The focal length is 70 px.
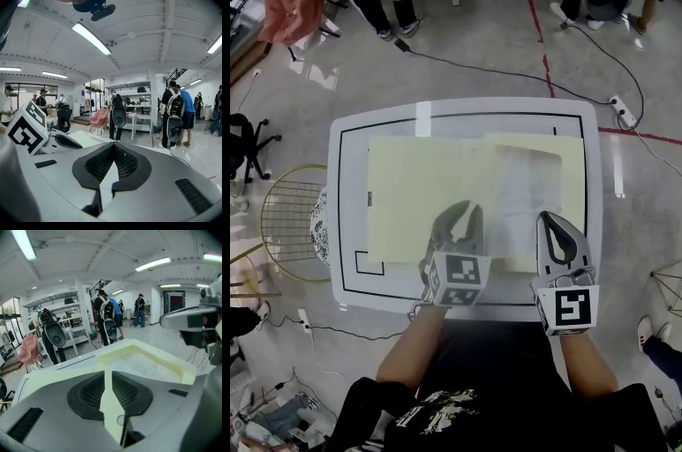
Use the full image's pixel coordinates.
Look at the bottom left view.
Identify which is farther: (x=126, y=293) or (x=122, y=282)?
(x=126, y=293)

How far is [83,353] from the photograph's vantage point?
1.782 meters

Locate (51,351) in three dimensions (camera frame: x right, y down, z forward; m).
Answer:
(-1.258, 0.221, 1.074)

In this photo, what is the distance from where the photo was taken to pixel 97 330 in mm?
2519

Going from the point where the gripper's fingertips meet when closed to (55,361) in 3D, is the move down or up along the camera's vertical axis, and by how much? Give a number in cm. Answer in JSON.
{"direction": "down", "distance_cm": 41.2}

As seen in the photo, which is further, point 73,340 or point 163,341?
point 163,341

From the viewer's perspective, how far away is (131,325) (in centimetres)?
407.2

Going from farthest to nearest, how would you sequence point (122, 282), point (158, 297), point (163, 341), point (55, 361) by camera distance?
point (158, 297)
point (122, 282)
point (163, 341)
point (55, 361)

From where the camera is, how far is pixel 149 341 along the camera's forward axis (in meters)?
2.160

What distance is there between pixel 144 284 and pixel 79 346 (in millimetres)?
4893

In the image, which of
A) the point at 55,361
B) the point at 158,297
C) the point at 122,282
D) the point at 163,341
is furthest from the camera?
the point at 158,297

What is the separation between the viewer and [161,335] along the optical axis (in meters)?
2.461

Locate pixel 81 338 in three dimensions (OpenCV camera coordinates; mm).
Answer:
(-1191, -113, 2473)

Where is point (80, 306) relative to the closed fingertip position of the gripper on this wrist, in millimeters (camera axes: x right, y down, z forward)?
(-1092, -1321, 1942)

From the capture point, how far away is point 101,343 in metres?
2.223

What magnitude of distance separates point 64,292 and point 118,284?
3.637 metres

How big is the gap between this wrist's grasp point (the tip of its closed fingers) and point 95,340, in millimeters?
2463

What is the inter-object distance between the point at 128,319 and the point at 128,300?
4.686ft

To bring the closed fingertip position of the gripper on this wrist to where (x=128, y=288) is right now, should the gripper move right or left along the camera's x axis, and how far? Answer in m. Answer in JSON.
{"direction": "right", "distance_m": 1.294}

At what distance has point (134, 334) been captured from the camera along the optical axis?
2.808 meters

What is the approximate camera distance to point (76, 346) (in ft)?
7.188

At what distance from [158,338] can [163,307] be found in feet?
14.273

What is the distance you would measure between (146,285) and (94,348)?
179.02 inches

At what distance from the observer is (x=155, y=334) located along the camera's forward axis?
8.532 ft

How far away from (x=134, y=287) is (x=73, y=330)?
14.930 feet

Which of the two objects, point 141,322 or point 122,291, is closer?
point 141,322

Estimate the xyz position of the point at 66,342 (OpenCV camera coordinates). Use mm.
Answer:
(-1745, 46, 2286)
